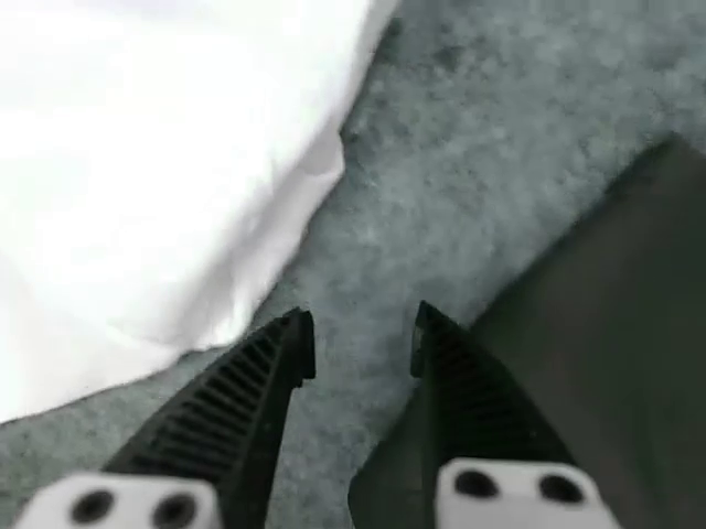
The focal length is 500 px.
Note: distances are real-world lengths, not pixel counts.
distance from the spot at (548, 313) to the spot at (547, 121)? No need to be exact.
About 6 centimeters.
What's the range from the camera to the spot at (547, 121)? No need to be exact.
About 14 centimeters.
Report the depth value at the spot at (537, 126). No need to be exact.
About 14 centimeters.
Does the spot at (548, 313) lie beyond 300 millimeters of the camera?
No.
